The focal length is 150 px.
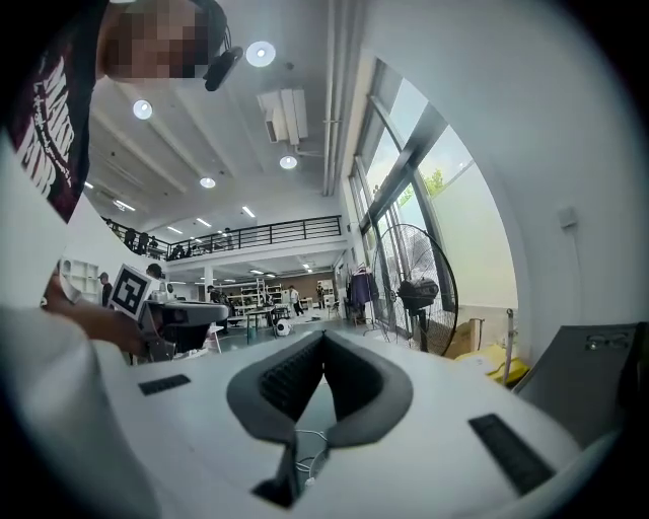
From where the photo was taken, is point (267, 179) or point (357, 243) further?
point (267, 179)

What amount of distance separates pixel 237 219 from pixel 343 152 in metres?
4.535

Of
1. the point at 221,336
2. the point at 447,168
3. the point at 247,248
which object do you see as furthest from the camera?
the point at 247,248

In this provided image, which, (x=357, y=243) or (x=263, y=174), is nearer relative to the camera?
(x=357, y=243)

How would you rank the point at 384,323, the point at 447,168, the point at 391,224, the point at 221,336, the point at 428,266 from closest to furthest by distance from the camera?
the point at 447,168 < the point at 428,266 < the point at 391,224 < the point at 384,323 < the point at 221,336

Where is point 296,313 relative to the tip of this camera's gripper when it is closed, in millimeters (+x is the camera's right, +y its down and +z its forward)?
(-964, 2114, 5333)

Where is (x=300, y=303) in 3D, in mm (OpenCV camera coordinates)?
(-839, 1831, 5645)

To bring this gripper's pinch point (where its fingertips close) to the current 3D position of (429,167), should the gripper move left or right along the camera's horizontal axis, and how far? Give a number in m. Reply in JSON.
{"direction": "right", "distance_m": 1.250}

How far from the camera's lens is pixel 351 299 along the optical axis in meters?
3.405

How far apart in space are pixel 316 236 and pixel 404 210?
129.76 inches

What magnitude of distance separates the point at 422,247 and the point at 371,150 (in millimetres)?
2369

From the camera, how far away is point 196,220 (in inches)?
208.37

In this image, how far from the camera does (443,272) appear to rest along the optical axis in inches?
55.11

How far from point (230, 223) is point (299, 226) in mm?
2929

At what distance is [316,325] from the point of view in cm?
419.0

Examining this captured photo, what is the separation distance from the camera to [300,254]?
5.001 m

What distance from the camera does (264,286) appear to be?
499.8cm

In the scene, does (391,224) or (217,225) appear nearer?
(391,224)

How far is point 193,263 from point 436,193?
7053mm

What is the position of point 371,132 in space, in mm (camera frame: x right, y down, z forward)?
(1007, -2540, 2540)

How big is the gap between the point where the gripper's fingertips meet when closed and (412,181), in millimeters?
2198

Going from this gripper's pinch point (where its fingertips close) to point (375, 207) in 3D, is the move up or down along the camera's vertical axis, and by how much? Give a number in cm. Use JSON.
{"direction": "up", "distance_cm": 101.7}

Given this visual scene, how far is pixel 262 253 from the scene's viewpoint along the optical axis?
489.9 centimetres

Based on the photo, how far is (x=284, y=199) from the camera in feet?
17.452

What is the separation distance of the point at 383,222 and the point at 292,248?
307.1 cm

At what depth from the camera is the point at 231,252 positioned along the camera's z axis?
15.776ft

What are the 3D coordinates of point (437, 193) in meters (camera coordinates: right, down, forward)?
(1.269, -0.694, 1.377)
